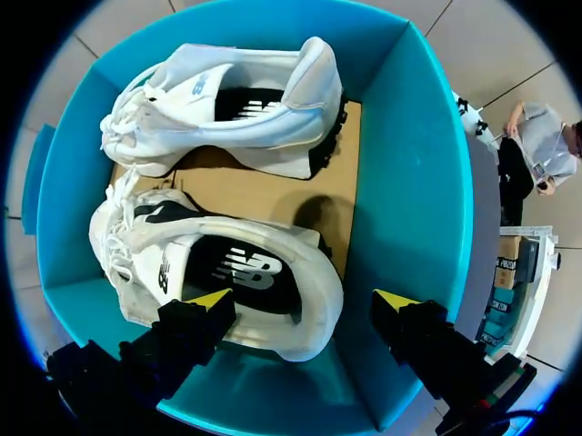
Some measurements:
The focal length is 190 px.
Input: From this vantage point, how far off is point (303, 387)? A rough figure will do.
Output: It's 10 cm away.
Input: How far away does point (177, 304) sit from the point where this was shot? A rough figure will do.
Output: About 7 cm from the camera.
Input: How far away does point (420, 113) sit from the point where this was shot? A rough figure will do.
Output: 8 cm or so.
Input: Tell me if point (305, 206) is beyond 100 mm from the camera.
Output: Yes.
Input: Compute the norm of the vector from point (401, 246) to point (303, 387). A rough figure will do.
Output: 12 cm
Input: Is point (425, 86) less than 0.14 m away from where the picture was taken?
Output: Yes.
